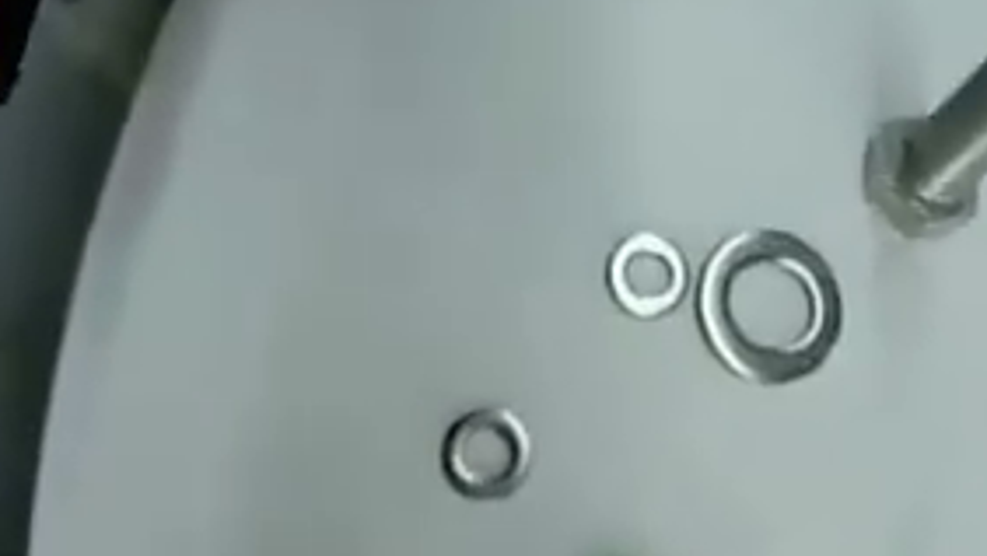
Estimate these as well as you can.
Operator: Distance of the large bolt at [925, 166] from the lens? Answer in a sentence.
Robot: It's about 153 mm away.
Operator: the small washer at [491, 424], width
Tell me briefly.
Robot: About 19 mm.
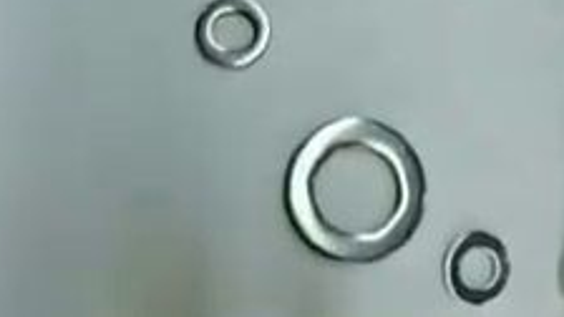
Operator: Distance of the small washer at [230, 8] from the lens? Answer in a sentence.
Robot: It's about 135 mm away.
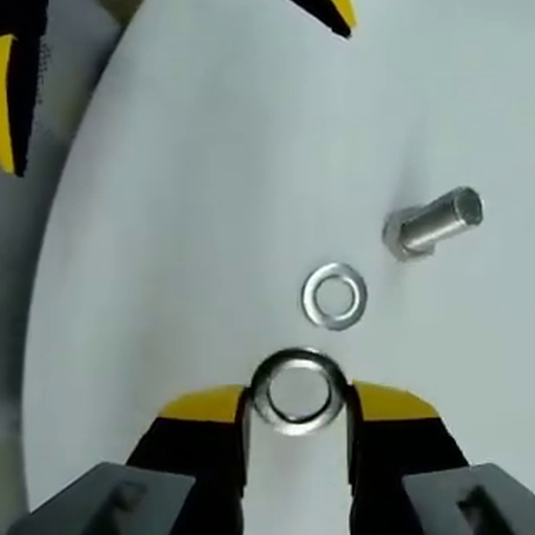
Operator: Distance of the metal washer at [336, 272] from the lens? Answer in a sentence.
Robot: It's about 190 mm away.
